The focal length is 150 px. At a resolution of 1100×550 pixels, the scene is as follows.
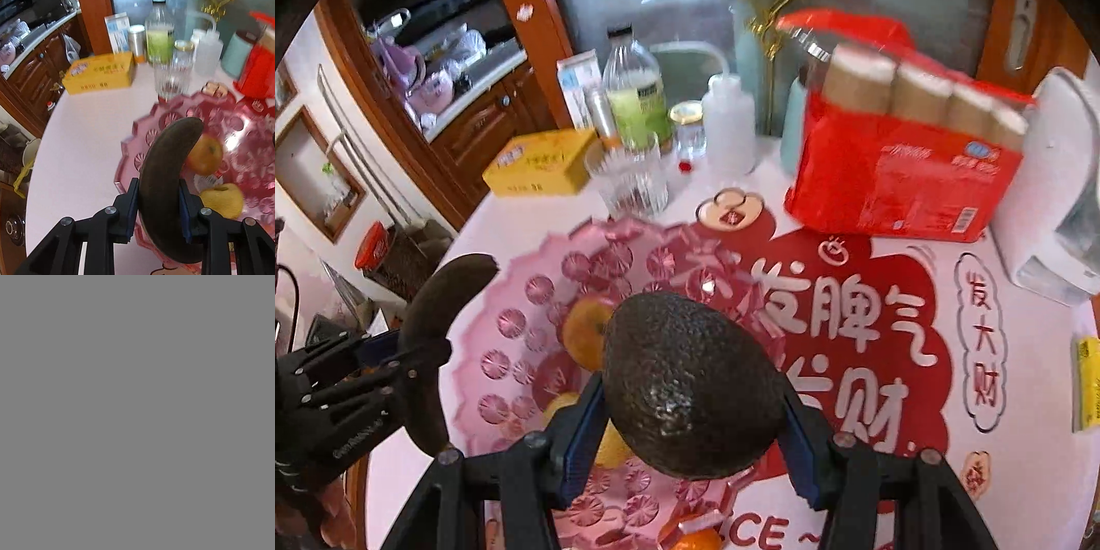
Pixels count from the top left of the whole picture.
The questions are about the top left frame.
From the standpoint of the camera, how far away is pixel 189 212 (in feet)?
0.247

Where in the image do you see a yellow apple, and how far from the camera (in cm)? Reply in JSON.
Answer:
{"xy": [224, 199], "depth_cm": 15.0}

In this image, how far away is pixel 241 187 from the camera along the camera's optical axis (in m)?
0.202

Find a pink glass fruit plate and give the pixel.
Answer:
[147, 124]

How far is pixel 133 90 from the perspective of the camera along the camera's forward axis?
349 mm

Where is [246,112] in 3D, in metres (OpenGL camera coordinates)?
(0.192, 0.048, -0.211)

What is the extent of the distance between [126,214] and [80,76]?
0.356 meters

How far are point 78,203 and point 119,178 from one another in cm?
12.5

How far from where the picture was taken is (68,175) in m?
0.267

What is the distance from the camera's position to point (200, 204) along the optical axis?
0.269 feet

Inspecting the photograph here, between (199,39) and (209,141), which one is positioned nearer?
(209,141)

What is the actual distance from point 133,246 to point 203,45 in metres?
0.444

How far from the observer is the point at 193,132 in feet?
0.392

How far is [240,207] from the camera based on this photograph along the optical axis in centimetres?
14.3

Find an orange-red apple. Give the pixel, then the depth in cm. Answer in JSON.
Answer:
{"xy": [207, 156], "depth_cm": 19.0}

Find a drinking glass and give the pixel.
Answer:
(171,78)

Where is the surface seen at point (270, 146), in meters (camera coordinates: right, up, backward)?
(0.228, -0.012, -0.181)

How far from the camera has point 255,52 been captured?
0.682ft

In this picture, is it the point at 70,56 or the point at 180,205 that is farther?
the point at 70,56

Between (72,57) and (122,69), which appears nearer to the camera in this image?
(122,69)

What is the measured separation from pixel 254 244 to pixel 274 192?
20.4 cm

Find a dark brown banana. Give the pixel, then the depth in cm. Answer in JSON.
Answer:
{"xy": [166, 173], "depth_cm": 10.1}
